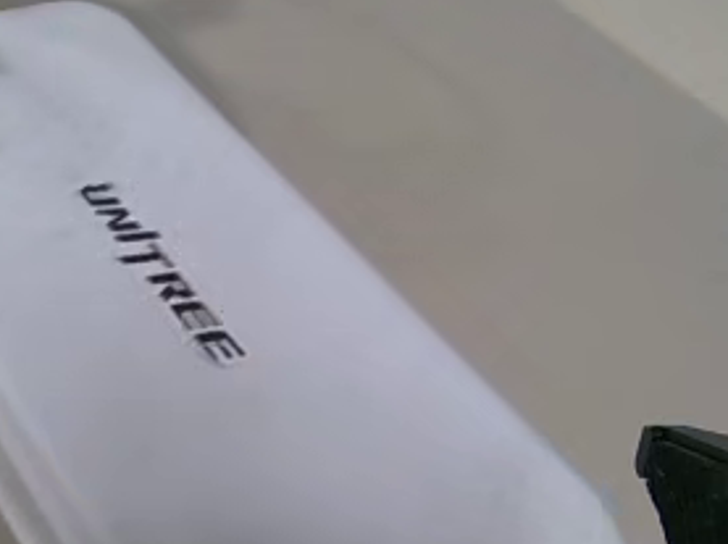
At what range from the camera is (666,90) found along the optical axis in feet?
1.294

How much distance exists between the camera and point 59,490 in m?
0.162

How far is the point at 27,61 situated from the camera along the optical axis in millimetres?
257

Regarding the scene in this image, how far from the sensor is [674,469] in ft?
0.330

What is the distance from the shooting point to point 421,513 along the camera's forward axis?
0.175 meters

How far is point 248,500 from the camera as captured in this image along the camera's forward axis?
16.8 centimetres

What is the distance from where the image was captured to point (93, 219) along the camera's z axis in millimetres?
214

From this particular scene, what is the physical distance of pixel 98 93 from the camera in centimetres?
25.2

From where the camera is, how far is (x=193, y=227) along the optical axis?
0.220 metres
